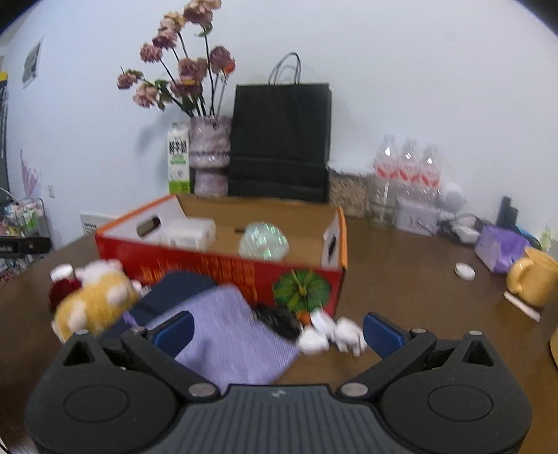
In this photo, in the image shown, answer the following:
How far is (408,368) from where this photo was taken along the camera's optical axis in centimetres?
6.6

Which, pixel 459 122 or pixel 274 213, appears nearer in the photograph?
pixel 274 213

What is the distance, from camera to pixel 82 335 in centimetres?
7.0

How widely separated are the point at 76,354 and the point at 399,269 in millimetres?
429

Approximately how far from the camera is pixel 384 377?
61mm

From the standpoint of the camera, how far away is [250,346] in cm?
21.4

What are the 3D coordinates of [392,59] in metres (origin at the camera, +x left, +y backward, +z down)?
(-0.310, -0.517, -0.530)

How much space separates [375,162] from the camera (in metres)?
0.635

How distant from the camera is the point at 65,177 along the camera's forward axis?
1.049 m

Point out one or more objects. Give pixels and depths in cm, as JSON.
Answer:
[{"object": "red box", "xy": [223, 269], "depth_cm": 27.1}, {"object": "plastic container", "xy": [190, 233], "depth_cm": 40.1}, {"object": "lilac pouch", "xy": [226, 335], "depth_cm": 20.7}, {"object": "shiny ball", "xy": [263, 240], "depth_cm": 34.9}]

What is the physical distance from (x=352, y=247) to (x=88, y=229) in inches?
52.75

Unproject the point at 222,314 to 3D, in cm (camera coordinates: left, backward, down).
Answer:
(5.1, -22.2, 5.6)

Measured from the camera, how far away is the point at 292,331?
0.250 meters

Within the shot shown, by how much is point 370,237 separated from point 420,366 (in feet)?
1.558

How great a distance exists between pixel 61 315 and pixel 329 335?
0.272 metres

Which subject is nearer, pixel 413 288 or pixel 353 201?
pixel 413 288

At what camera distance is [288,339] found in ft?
0.804

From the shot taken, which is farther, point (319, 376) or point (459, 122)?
point (459, 122)
